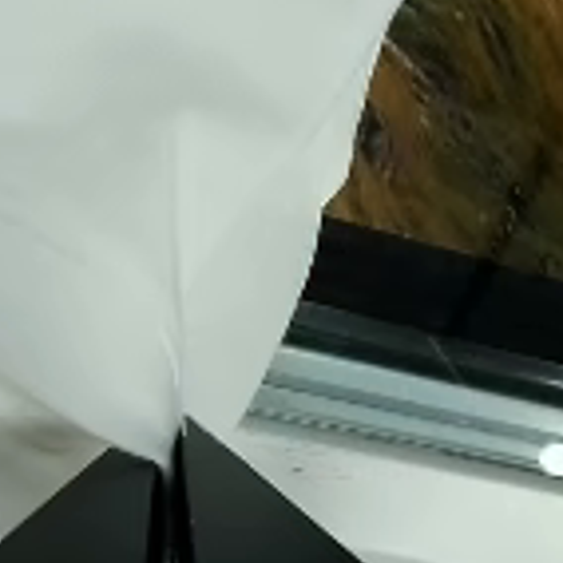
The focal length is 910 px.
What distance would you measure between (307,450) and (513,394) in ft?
0.337

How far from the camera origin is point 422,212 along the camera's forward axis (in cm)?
40.4

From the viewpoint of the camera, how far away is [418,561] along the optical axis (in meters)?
0.494

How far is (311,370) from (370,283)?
50mm

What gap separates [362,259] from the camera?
1.341 feet

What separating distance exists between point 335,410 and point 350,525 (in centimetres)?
7.3

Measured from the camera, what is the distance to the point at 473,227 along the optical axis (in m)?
0.413

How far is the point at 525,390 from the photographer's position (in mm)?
457

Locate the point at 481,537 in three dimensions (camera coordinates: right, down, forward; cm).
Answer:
(10.6, 13.6, 49.5)

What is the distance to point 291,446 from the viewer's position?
44.6cm

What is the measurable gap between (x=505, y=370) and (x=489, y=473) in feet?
0.202

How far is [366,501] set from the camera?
0.470 metres

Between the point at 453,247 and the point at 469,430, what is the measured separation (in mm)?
102

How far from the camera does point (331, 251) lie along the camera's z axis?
0.404m

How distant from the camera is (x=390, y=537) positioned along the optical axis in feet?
1.586

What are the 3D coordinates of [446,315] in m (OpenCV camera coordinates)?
(0.075, 0.016, 0.430)

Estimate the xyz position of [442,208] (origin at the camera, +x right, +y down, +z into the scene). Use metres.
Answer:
(0.068, -0.031, 0.406)

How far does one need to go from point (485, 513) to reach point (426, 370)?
9.9 centimetres
